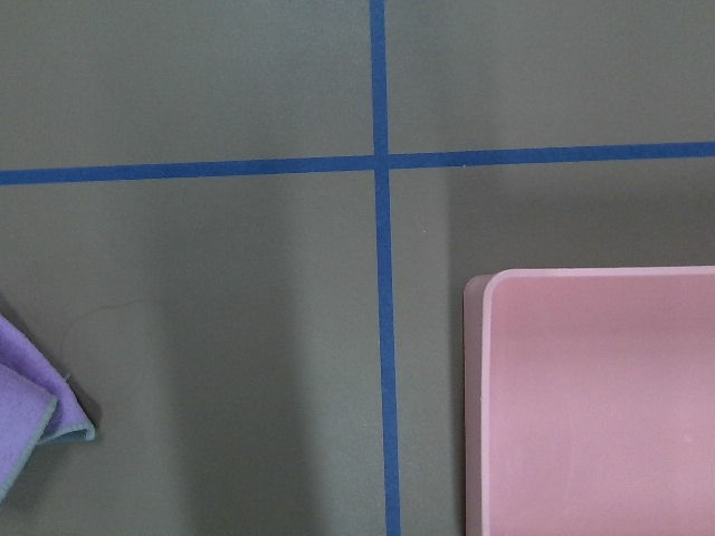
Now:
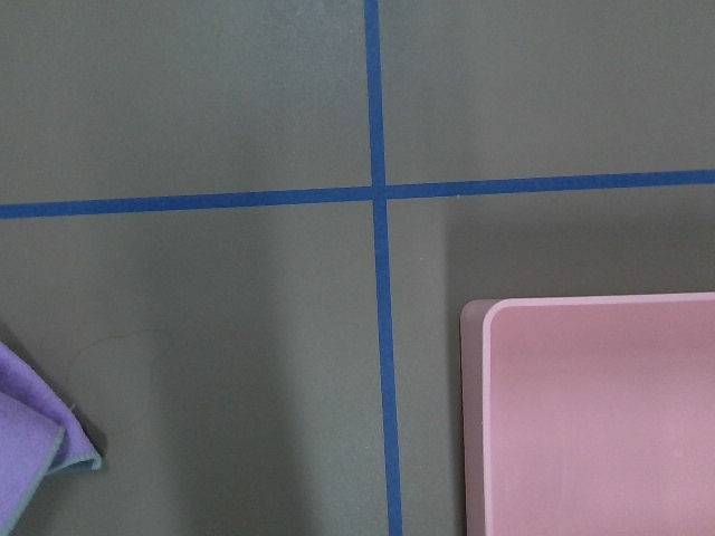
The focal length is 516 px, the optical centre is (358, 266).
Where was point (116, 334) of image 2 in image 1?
[111, 304]
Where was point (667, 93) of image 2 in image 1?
[688, 59]
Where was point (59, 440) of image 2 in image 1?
[52, 409]
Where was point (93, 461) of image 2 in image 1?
[86, 432]
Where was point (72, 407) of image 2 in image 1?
[66, 376]
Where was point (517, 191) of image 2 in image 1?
[526, 162]
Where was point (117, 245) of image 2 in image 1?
[113, 212]
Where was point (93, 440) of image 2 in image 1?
[87, 410]
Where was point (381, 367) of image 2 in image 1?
[381, 343]
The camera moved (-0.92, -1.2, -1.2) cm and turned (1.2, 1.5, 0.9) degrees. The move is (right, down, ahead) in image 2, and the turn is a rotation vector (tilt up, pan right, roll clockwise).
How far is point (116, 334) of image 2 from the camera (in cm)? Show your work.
Same point in image 1: (111, 304)
Lens distortion: small
Corrected for the turn = (111, 304) rotated by (-1.2, -1.5, -0.9) degrees = (94, 319)
Shift in x = 94 − 116 = -22 px
Pixels from centre = 94 − 358 = -264 px
Depth = (focal length × move right − pixels from centre × move ahead) ÷ shift = (516 × (-0.92) − (-264) × (-1.2)) ÷ (-22) = (-474.72 − 316.8) ÷ (-22) = -791.52 ÷ (-22) = 36.0 cm
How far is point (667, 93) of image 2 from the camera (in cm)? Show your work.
Same point in image 1: (688, 59)
Lens distortion: small
Corrected for the turn = (688, 59) rotated by (-1.2, -1.5, -0.9) degrees = (664, 70)
Shift in y = 70 − 93 = -23 px
Pixels from centre = 70 − 266 = -196 px
Depth = (focal length × move down − pixels from centre × move ahead) ÷ shift = (516 × (-1.2) − (-196) × (-1.2)) ÷ (-23) = (-619.2 − 235.2) ÷ (-23) = -854.4 ÷ (-23) = 37.1 cm
